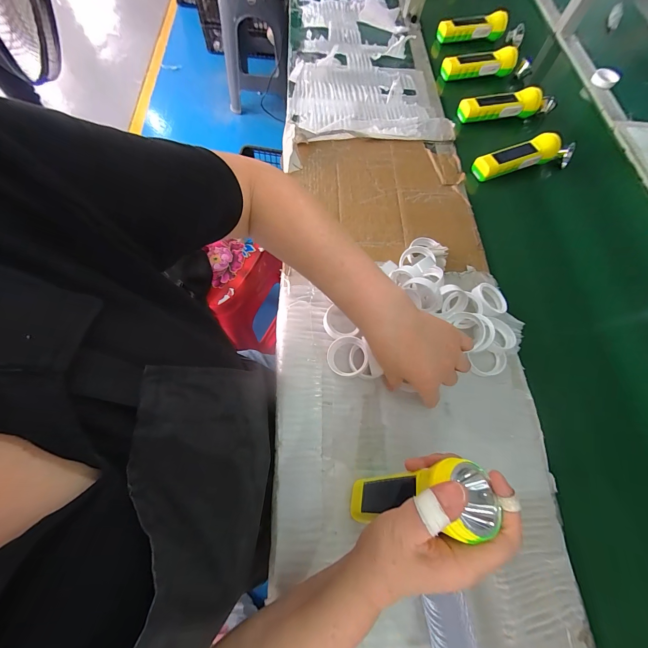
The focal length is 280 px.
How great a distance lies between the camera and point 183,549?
168 millimetres

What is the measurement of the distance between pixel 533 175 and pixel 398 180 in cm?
27.5

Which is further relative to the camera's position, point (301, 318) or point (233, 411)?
point (301, 318)

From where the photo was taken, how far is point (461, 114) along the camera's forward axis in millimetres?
558

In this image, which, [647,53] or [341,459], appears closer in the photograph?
[341,459]

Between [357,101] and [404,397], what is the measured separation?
0.58 meters

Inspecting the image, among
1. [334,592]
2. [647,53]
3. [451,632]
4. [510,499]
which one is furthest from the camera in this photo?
[647,53]

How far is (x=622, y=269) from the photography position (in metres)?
0.53

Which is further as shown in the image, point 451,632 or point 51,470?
point 451,632

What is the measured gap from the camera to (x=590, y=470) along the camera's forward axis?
61.4 centimetres

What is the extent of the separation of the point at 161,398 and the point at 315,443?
0.21 metres

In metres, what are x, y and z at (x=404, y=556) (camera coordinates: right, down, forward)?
(0.056, 0.162, 0.197)

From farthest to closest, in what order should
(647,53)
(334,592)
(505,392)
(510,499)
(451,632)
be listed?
(647,53), (505,392), (451,632), (334,592), (510,499)

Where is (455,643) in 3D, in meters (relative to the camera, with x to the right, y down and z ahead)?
(0.127, 0.308, 0.272)

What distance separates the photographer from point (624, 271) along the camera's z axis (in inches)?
20.79

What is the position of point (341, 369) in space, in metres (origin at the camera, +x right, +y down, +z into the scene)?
(0.024, 0.061, 0.378)

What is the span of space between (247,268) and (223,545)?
59.1 cm

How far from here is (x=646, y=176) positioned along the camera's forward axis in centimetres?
50.6

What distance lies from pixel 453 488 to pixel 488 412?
225 mm

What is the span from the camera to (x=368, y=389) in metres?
0.38

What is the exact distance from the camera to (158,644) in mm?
138

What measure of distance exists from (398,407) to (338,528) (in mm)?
154

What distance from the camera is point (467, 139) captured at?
0.59m
